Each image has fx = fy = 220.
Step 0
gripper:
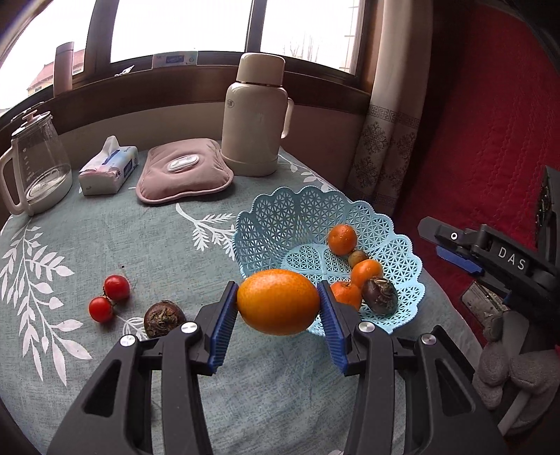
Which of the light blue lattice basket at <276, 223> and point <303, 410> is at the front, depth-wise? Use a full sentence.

In this photo, of the light blue lattice basket at <276, 223> and point <303, 410>, the one closer to the camera is point <303, 410>.

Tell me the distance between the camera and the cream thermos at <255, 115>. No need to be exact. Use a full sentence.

The cream thermos at <255, 115> lies at roughly 35 cm from the camera.

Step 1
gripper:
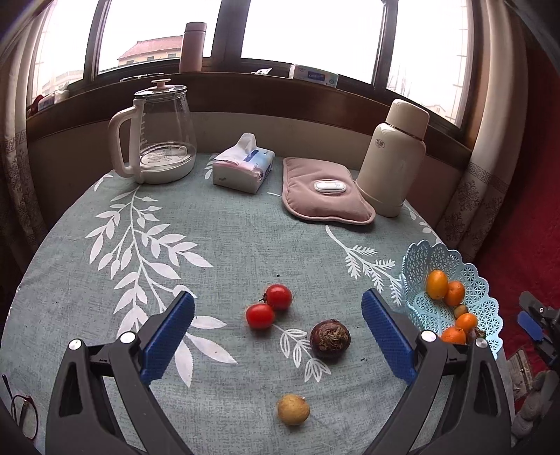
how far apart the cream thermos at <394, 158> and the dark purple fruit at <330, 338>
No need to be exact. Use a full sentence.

The vector from the cream thermos at <394, 158> to the dark purple fruit at <330, 338> has a length of 35 cm.

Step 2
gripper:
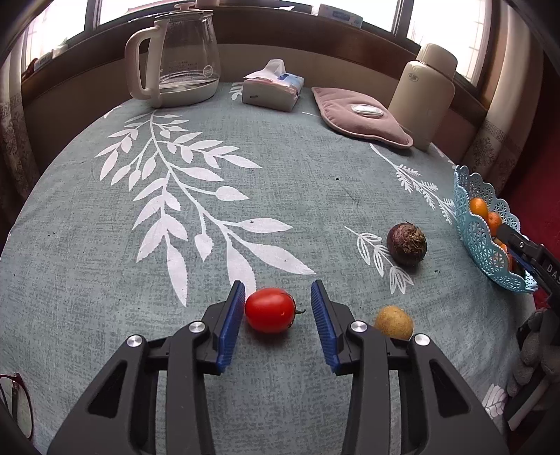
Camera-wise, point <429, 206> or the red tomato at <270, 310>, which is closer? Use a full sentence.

Out of point <429, 206> and the red tomato at <270, 310>, closest to the camera is the red tomato at <270, 310>.

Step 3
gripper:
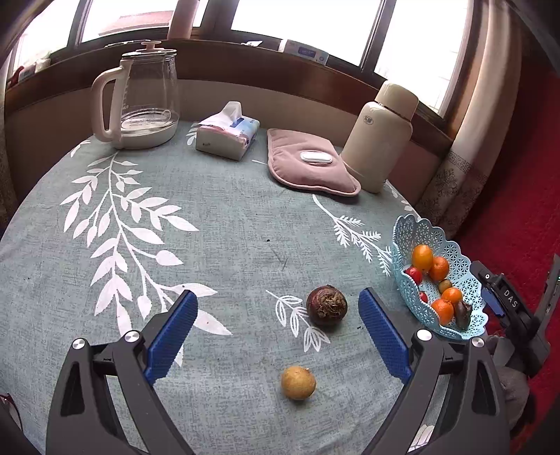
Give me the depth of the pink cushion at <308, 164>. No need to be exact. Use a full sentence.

The picture puts the pink cushion at <308, 164> at a depth of 37 cm.

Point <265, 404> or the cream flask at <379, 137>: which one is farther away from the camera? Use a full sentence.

Of the two, point <265, 404> and the cream flask at <379, 137>, the farther is the cream flask at <379, 137>.

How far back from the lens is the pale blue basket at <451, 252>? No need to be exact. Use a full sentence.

From where the picture was taken, the pale blue basket at <451, 252> is about 29 cm away.

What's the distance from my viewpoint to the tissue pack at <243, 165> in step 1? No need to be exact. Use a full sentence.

The camera sees the tissue pack at <243, 165> in step 1 at a depth of 38 cm.

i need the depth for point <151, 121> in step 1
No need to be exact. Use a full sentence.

The picture puts point <151, 121> in step 1 at a depth of 32 cm.

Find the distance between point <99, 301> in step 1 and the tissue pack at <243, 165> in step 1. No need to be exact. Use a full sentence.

Measured in 3D, the distance from point <99, 301> in step 1 to the tissue pack at <243, 165> in step 1 is 32 cm.

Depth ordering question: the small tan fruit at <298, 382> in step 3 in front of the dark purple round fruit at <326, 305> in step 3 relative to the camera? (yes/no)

Yes.

